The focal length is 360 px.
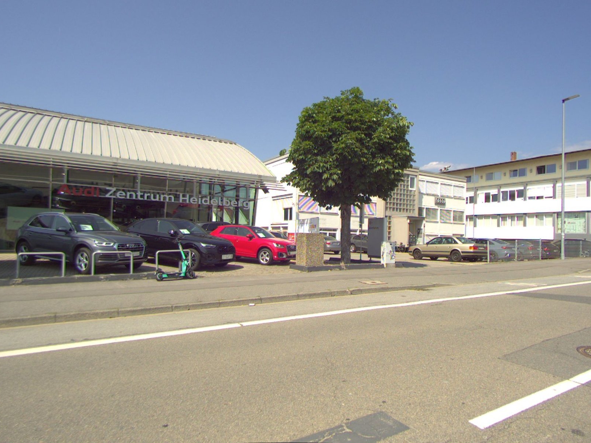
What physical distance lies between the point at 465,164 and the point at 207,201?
49011mm

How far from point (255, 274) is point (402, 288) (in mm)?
4318

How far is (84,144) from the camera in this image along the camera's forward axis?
1694cm

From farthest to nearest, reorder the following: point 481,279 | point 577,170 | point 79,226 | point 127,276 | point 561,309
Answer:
point 577,170
point 481,279
point 79,226
point 127,276
point 561,309

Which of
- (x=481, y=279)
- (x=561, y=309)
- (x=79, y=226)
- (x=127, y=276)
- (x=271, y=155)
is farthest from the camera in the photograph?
(x=271, y=155)

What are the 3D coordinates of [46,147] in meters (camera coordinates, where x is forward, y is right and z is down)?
(15.52, -10.75, -3.06)

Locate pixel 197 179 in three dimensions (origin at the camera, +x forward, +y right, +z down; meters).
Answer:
(17.78, -4.81, -1.99)

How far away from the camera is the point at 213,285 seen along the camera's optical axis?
9.31 metres

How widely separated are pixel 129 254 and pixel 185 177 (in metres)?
8.10

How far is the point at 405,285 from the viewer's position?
10899mm

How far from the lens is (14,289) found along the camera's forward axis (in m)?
7.86

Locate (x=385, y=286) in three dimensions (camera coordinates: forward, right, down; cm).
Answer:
(1053, 258, 180)

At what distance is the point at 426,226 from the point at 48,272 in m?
40.0

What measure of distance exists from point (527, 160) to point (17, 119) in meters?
55.9

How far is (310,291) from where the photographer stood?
9220mm

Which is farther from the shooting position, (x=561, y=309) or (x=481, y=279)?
(x=481, y=279)

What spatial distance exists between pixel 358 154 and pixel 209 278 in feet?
22.1

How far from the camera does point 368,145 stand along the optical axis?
13.4 m

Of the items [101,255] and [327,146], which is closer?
[101,255]

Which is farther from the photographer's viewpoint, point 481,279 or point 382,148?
point 382,148

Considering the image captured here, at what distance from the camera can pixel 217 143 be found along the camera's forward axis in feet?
78.9

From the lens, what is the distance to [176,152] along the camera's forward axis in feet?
64.6

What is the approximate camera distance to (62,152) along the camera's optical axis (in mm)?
15816
